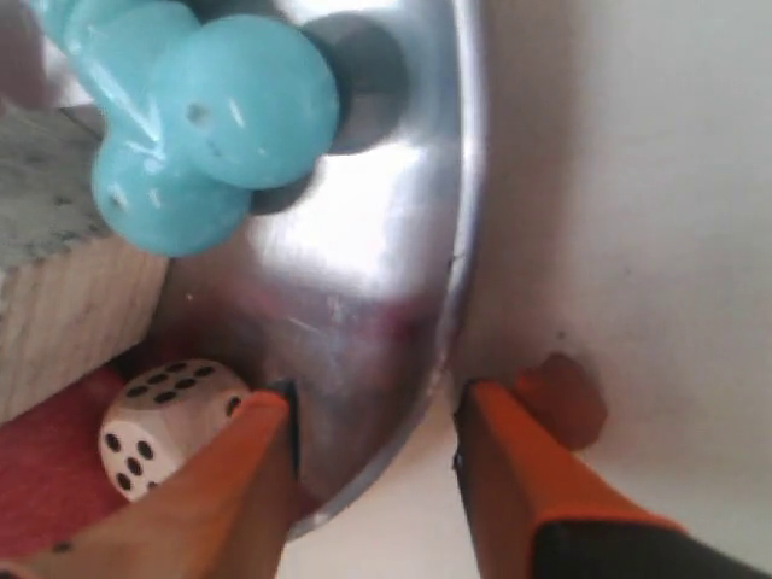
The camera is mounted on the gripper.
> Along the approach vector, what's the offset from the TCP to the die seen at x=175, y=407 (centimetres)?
1.7
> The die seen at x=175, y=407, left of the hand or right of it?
left
